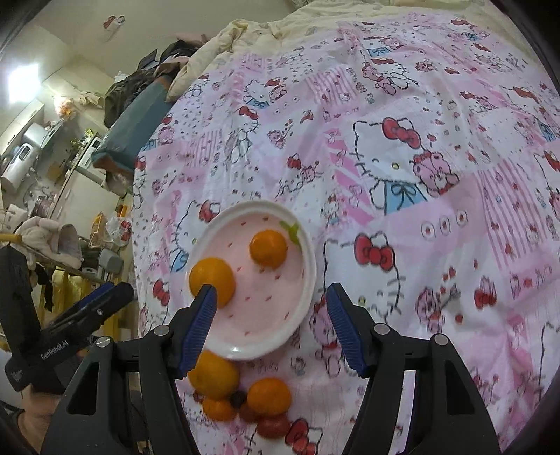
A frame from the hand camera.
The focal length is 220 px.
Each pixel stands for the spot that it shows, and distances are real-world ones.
As the crow flies, the spot at (398, 146) to the spot at (158, 200) is 0.457 meters.
In camera coordinates, the spot at (398, 146) has a depth of 0.211 meters.
Seen from the camera, the spot at (158, 200) lies at a depth of 0.427 meters.
The segment joining the spot at (245, 369) and the spot at (328, 327) has a length of 0.116 meters.
